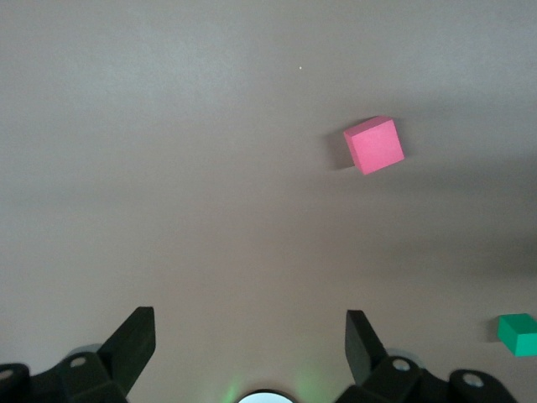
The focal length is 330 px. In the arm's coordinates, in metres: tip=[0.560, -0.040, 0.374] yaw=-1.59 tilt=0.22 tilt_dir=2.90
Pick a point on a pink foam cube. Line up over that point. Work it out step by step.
Pink foam cube: at (373, 143)
Going straight down, the gripper lands at: (275, 172)
Gap right in the image: about 0.139 m
Gap up in the image: about 0.052 m
Image right, in the arm's axes = (cos(yaw), sin(yaw)) = (cos(-1.59), sin(-1.59)) = (-0.019, -1.000)
Image up, in the arm's axes = (-sin(yaw), cos(yaw)) = (1.000, -0.019)
Move = gap right * image right + gap up * image up = 0.139 * (-0.019, -1.000) + 0.052 * (1.000, -0.019) = (0.049, -0.140) m
Target = tip + move = (0.560, -0.040) + (0.049, -0.140) = (0.609, -0.180) m
Distance to move = sqrt(0.049^2 + (-0.140)^2) = 0.148 m
Lined up to begin with (within 0.02 m)? 0.148 >= 0.02, so no
